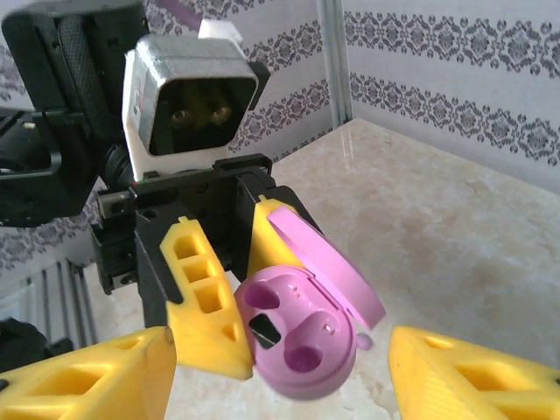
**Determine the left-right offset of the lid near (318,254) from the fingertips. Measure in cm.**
Right: 1.3 cm.

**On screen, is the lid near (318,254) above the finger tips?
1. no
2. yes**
2

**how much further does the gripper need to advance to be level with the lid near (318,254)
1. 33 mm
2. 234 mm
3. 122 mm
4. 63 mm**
1

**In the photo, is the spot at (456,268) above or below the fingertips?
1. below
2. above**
2

